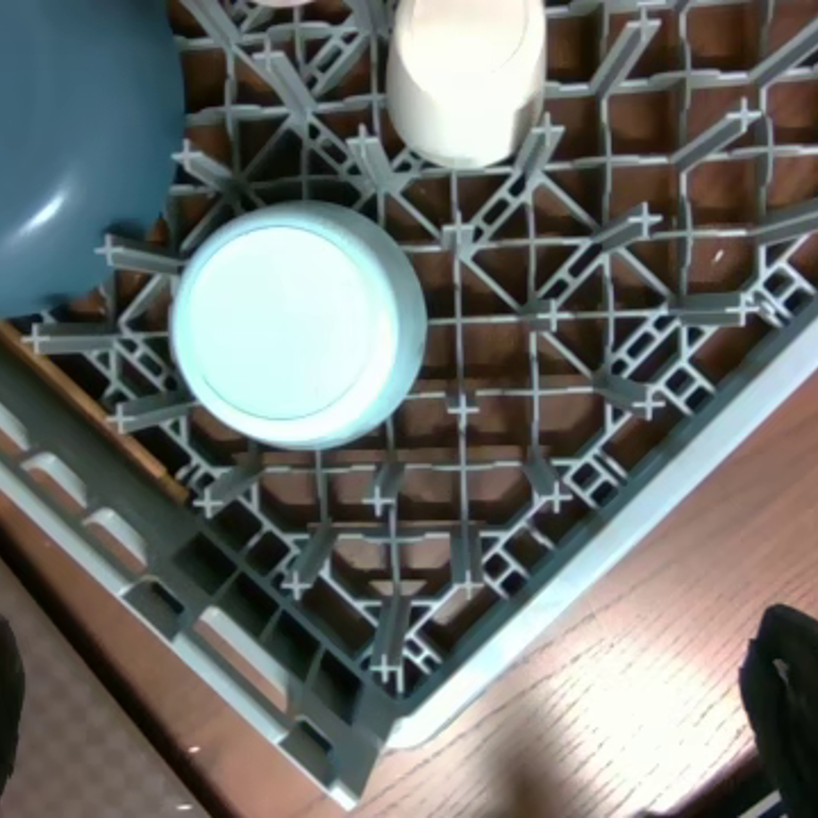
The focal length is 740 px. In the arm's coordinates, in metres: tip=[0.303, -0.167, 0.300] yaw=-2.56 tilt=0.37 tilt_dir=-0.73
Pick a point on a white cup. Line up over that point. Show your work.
White cup: at (464, 60)
Where the gripper would land: (429, 432)
Error right in the picture ≈ 0.014 m
Error up in the picture ≈ 0.155 m
Picture right, in the arm's axes = (cos(yaw), sin(yaw)) = (cos(-2.56), sin(-2.56)) = (-0.836, -0.549)
Picture up, in the arm's axes = (-sin(yaw), cos(yaw)) = (0.549, -0.836)
Move = error right × picture right + error up × picture up = 0.014 × (-0.836, -0.549) + 0.155 × (0.549, -0.836) = (0.073, -0.137) m
New position = tip + move = (0.303, -0.167) + (0.073, -0.137) = (0.376, -0.304) m
Length of the move = √(0.073² + (-0.137)²) = 0.155 m
Lined up already (within 0.02 m)? 0.155 ≥ 0.02, so no
